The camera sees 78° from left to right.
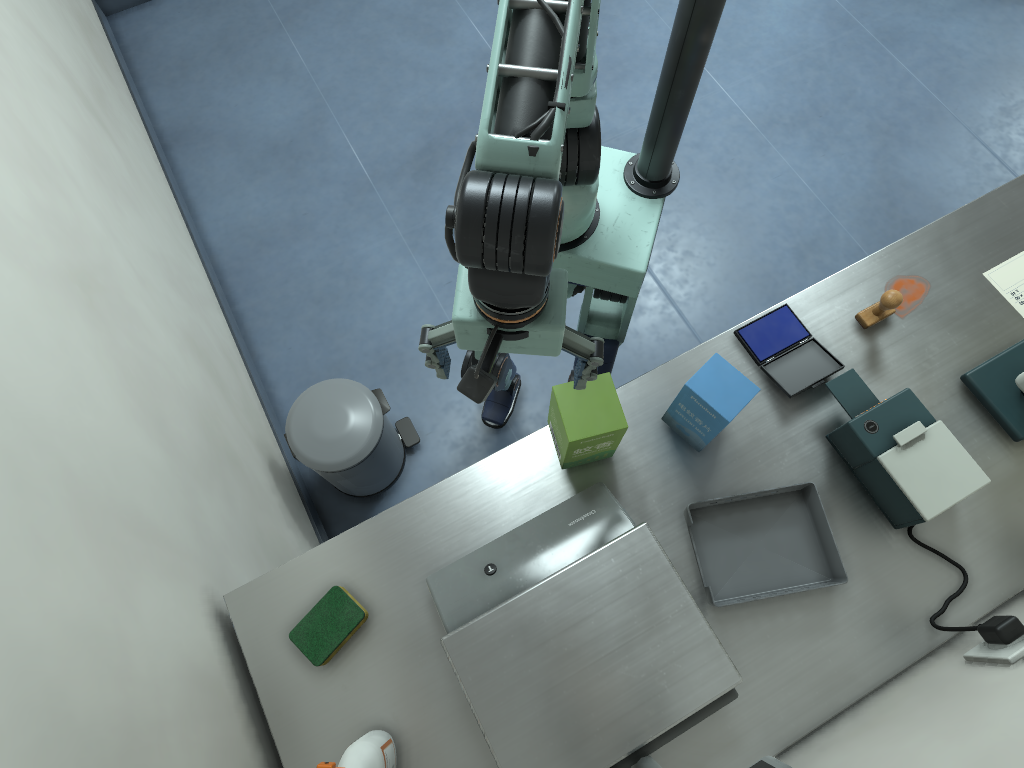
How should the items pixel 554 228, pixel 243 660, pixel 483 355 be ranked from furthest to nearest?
1. pixel 243 660
2. pixel 483 355
3. pixel 554 228

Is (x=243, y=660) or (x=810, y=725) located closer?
(x=810, y=725)

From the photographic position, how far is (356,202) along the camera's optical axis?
229.1cm

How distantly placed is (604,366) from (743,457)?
40.8cm

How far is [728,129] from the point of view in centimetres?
239.3

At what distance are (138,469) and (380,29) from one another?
2.309 m

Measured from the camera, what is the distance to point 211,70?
8.295ft

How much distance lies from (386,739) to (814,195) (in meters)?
2.240

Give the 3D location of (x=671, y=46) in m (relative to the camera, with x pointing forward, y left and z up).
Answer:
(0.777, -0.197, 0.417)

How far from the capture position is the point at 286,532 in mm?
1507

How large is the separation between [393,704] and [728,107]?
2389 millimetres

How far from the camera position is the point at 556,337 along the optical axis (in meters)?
0.531

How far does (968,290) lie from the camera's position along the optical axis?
1109mm

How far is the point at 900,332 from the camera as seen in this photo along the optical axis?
1.081 m

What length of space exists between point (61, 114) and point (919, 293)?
1814mm

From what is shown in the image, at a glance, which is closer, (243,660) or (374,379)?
(243,660)

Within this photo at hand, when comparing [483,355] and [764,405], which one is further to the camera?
[764,405]

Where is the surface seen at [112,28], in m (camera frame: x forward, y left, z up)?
(2.618, 1.663, 1.480)

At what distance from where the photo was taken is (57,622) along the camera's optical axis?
1.990 feet

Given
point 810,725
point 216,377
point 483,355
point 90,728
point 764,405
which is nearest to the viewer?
point 483,355

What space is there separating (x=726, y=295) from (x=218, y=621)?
5.896ft

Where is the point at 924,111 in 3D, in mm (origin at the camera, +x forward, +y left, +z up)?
(2414, -1583, 1046)

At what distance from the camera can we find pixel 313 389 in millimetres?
1631
